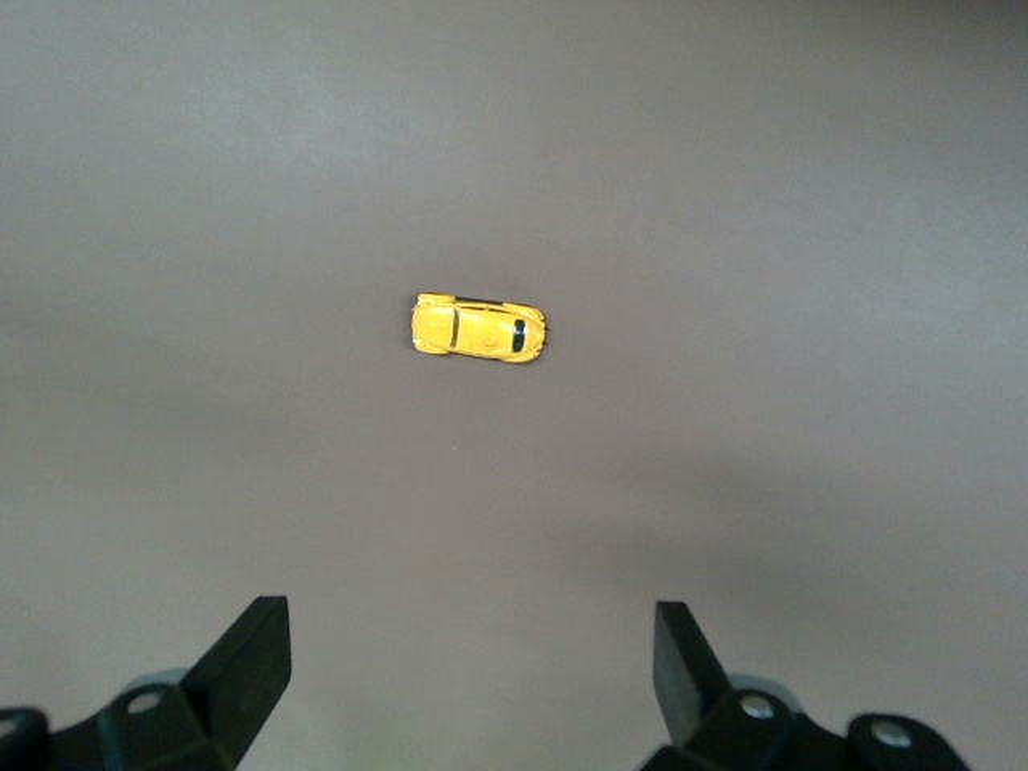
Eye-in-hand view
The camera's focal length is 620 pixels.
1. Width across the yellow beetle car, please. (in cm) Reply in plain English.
Looks like 4.6 cm.
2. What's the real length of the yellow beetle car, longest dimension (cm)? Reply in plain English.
It measures roughly 10.7 cm.
